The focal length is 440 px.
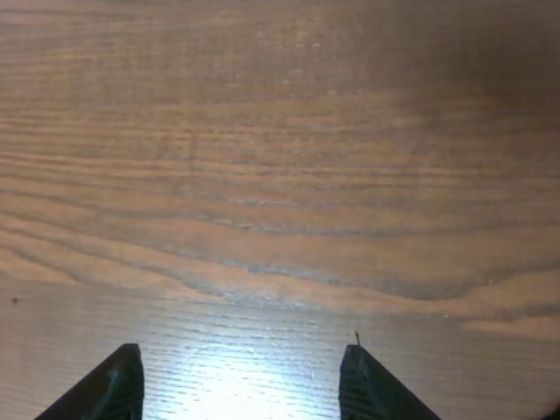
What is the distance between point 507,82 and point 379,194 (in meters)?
0.093

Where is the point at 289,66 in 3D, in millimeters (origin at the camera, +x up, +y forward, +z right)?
(91, 283, 5)

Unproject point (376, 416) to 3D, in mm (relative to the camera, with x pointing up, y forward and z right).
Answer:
(-33, 72, 15)

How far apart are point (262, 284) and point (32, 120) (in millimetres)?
210

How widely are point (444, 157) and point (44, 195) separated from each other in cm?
27.1

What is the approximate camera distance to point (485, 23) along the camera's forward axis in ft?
0.866

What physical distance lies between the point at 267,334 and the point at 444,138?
15.7cm

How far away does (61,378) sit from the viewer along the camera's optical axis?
298mm

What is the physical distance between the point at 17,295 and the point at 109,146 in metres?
0.131

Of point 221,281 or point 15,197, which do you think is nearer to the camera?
point 221,281

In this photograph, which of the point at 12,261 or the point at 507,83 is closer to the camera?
the point at 507,83

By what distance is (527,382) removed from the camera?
249mm

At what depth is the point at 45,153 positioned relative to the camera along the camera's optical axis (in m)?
0.311

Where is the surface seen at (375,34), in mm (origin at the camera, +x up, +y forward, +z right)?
(106, 275, 57)

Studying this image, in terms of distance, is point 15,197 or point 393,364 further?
point 15,197

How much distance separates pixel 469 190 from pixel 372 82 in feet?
0.277

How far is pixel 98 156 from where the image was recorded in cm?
30.3

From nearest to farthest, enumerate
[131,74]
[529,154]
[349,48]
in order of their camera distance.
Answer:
[529,154] → [349,48] → [131,74]

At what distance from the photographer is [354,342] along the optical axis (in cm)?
26.6

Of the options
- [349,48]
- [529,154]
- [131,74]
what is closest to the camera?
[529,154]

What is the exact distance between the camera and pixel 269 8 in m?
0.288

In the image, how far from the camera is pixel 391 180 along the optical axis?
0.879 feet

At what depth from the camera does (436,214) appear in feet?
0.860
